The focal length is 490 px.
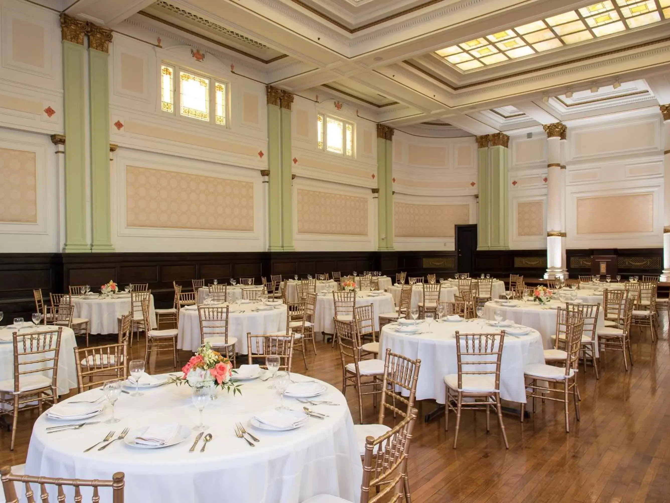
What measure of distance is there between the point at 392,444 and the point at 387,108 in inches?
616

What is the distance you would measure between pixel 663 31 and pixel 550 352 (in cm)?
938

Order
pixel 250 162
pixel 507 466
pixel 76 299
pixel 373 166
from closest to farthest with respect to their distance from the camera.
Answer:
pixel 507 466 < pixel 76 299 < pixel 250 162 < pixel 373 166

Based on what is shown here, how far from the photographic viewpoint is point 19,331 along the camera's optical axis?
503 cm

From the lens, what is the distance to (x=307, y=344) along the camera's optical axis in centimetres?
841

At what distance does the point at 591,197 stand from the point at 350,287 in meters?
12.2

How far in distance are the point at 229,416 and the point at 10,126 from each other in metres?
8.81

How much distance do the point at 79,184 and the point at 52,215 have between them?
783 millimetres

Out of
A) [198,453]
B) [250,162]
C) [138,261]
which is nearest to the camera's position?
[198,453]

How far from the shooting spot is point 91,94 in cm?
965

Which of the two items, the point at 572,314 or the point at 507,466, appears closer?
the point at 507,466

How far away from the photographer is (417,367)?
294 cm

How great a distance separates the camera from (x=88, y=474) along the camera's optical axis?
202cm

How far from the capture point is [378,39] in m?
10.6

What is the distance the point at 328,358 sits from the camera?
739cm

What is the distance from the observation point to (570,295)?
28.0ft

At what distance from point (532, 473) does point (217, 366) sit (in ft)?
8.41

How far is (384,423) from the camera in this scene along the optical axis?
187 inches

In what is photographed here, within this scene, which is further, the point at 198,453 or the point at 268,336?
the point at 268,336

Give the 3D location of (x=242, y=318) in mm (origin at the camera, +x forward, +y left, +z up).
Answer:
(6672, 1281, -923)

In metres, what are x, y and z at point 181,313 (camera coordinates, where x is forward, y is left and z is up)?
(6.80, 2.16, -0.87)

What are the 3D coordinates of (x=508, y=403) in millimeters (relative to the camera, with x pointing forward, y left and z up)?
(5164, -1834, -1604)

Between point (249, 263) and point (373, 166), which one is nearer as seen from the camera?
point (249, 263)
